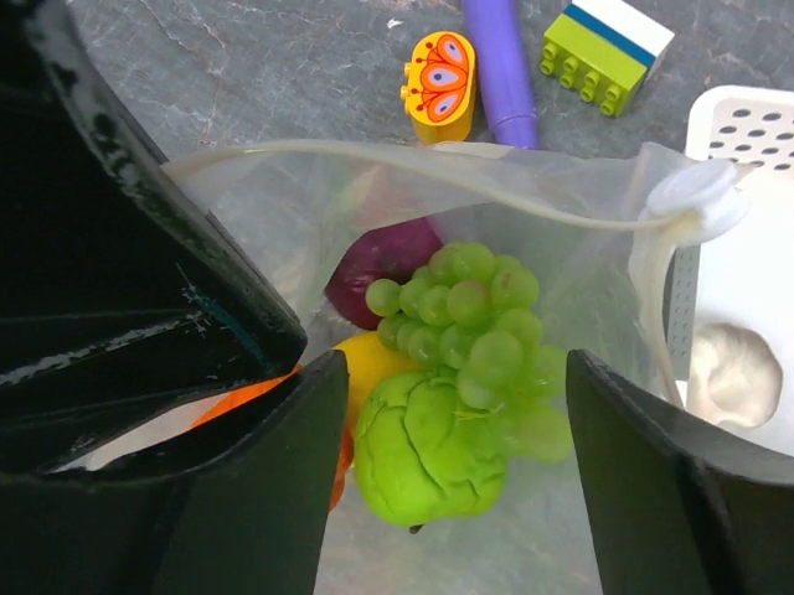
Suppose the butterfly block at pixel (x=439, y=81) and the green-and-white brick at pixel (x=603, y=37) swapped spots. In the image, which side of the butterfly block at pixel (x=439, y=81) would the green-and-white brick at pixel (x=603, y=37) then be on: left or right?
left
Measuring horizontal pixel position from the image's left edge, is the green-and-white brick at pixel (x=603, y=37) nearer to that edge than the butterfly block at pixel (x=439, y=81)?
no
